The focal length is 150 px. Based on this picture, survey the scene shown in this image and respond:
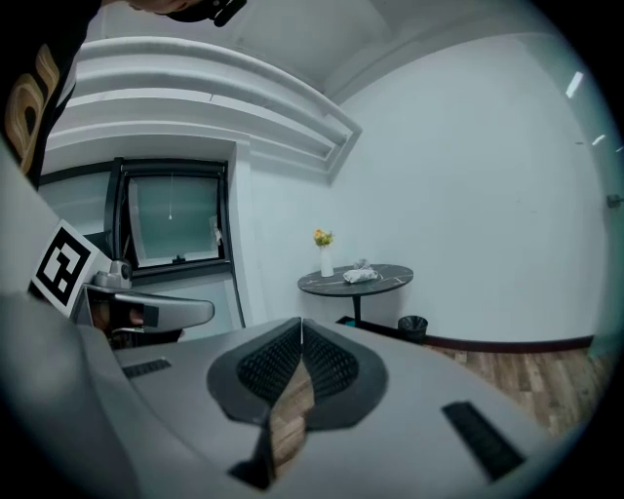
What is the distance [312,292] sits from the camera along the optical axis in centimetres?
78.1

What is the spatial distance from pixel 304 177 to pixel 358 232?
2.496 ft

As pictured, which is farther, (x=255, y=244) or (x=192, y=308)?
(x=255, y=244)

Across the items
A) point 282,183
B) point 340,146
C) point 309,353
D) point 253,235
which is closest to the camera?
point 309,353

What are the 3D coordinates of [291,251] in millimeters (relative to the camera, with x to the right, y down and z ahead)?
(-121, 32, 1209)

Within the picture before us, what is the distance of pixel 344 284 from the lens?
2.755ft

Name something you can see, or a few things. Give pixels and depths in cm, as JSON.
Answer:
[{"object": "pack", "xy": [361, 275], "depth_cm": 82.3}]

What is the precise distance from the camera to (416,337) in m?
0.897

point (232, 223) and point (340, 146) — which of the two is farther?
point (340, 146)

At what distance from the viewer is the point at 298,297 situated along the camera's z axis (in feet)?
3.998

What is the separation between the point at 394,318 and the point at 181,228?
2.103 m

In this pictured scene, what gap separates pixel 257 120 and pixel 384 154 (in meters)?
1.127

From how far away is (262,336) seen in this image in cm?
8.1

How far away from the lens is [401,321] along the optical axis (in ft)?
3.437

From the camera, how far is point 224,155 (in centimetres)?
102.0

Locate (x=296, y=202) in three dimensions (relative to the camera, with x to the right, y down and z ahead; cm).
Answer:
(-7.9, -41.4, 129.1)

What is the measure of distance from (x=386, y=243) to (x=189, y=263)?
172.4 centimetres

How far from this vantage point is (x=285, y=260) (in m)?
1.165
